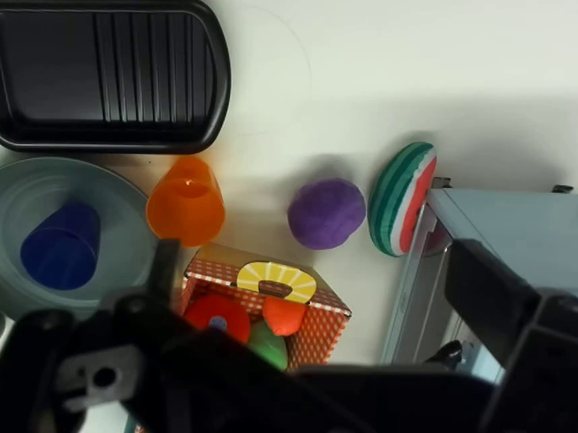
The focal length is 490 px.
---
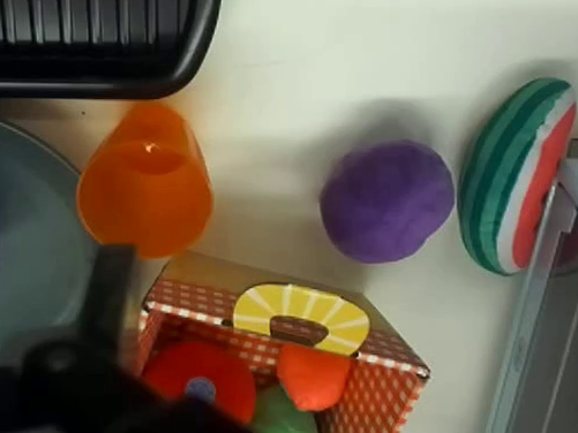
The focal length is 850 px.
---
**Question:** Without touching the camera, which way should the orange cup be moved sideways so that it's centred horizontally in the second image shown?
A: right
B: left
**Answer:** A

